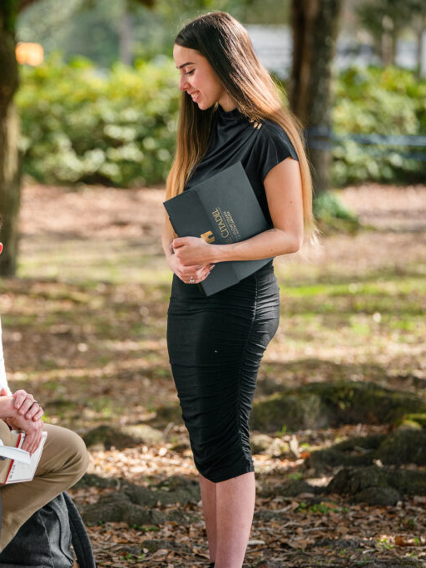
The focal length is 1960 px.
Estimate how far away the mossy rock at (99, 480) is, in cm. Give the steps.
Opposite edges: (79, 480), (129, 483)
True size ≈ 25.9 cm
Size in the image = sqrt((129 - 79)^2 + (483 - 480)^2) = 50 px
Depth = focal length * true size / size in the image = 1960 * 25.9 / 50 = 1015.3 cm
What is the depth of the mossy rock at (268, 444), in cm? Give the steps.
Opposite edges: (250, 442), (290, 448)
True size ≈ 22.3 cm
Size in the image = sqrt((290 - 250)^2 + (448 - 442)^2) = 40 px
Depth = focal length * true size / size in the image = 1960 * 22.3 / 40 = 1092.7 cm
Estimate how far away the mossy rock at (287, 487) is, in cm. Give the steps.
Opposite edges: (258, 490), (323, 487)
True size ≈ 32.2 cm
Size in the image = sqrt((323 - 258)^2 + (490 - 487)^2) = 65 px
Depth = focal length * true size / size in the image = 1960 * 32.2 / 65 = 971.0 cm
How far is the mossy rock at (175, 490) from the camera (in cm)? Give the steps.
Opposite edges: (155, 486), (199, 486)
True size ≈ 21.7 cm
Size in the image = 199 - 155 = 44 px
Depth = focal length * true size / size in the image = 1960 * 21.7 / 44 = 966.6 cm
